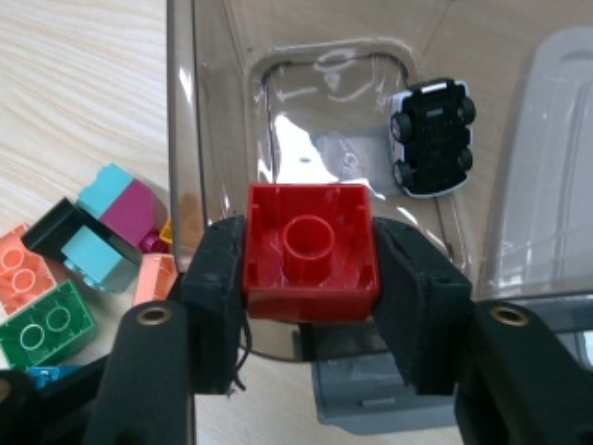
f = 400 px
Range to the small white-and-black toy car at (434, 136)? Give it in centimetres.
22.7

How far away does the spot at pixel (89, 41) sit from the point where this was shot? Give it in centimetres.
30.1

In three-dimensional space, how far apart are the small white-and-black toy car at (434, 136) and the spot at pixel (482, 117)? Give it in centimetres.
7.6

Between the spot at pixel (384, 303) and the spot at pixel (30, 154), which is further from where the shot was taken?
spot at pixel (30, 154)

